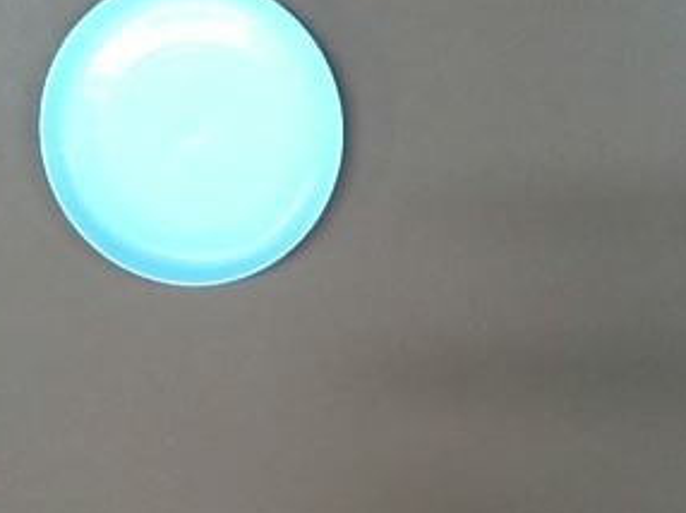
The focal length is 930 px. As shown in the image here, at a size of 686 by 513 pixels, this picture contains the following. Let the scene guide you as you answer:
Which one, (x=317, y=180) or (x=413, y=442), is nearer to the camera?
(x=317, y=180)

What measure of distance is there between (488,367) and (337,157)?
16.9cm

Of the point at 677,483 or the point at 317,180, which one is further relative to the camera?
the point at 677,483

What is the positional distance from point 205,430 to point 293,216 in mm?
159

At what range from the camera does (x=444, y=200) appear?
0.591 meters

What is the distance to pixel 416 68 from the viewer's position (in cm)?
57.8

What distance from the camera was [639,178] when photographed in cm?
58.9

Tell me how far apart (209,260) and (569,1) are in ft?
0.871

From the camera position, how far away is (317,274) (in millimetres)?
599

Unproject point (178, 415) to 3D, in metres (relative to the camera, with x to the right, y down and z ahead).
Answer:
(-0.111, 0.108, 0.616)

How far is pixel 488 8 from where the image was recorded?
572mm

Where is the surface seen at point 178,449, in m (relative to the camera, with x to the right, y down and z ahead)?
(-0.112, 0.132, 0.620)

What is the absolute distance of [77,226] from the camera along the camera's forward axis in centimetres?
57.4

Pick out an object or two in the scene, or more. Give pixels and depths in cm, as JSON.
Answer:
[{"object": "empty light-blue plate", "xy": [193, 128], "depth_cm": 57.8}]

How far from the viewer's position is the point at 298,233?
1.900 ft

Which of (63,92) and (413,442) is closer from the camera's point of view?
(63,92)

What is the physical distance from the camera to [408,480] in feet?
2.045

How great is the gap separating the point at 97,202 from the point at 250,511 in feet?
0.766
